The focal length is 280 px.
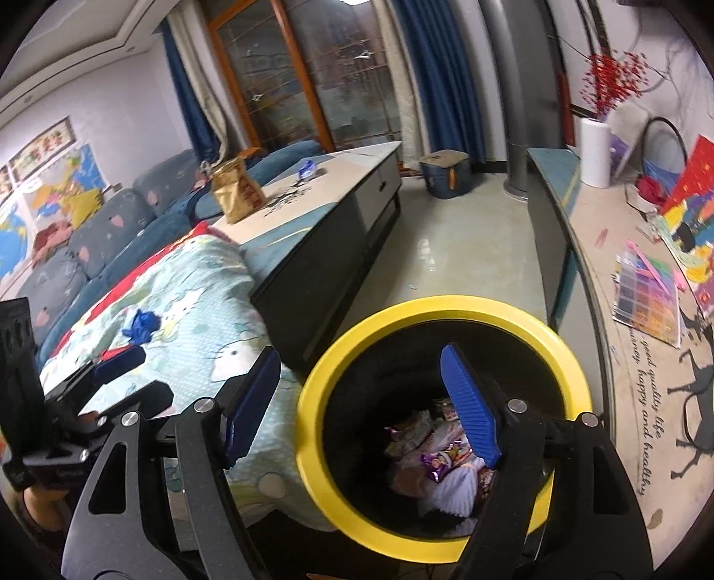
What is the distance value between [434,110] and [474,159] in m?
0.446

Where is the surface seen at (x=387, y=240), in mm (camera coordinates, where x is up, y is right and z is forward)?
(226, 157, 1413)

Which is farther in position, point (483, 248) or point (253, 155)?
point (253, 155)

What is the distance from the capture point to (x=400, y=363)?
0.332 metres

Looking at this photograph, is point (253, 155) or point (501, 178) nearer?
point (501, 178)

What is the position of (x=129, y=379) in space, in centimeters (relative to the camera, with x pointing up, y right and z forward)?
(-12.8, -30.7, 25.9)

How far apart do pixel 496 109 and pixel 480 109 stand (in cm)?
11.3

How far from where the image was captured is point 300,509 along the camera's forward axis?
0.196 metres

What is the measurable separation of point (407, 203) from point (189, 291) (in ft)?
5.003

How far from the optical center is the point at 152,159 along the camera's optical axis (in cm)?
233.3

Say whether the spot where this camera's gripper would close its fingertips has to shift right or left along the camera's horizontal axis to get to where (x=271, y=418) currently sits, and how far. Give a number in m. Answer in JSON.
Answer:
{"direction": "left", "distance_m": 0.072}

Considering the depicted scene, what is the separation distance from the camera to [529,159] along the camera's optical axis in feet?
2.715

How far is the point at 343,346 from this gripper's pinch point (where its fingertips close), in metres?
0.160

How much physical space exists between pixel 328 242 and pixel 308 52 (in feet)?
6.844

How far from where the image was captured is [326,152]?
2.306m

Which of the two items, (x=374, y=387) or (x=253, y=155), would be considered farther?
(x=253, y=155)

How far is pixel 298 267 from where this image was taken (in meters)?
0.753

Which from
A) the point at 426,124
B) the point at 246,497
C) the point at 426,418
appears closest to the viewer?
the point at 246,497

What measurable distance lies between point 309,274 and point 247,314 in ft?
1.571

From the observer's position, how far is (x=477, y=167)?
1.708m

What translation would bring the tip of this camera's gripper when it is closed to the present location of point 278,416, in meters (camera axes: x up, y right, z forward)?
(-0.075, -0.067, 0.078)

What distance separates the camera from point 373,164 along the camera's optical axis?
3.740ft

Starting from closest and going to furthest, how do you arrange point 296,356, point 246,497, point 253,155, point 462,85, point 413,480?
point 246,497
point 413,480
point 296,356
point 462,85
point 253,155

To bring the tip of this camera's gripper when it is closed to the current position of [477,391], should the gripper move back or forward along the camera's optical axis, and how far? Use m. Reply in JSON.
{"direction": "back", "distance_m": 0.048}

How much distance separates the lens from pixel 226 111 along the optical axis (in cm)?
215.9

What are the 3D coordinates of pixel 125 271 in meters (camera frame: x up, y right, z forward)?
(0.094, -1.724, 1.512)

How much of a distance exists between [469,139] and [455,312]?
1754 millimetres
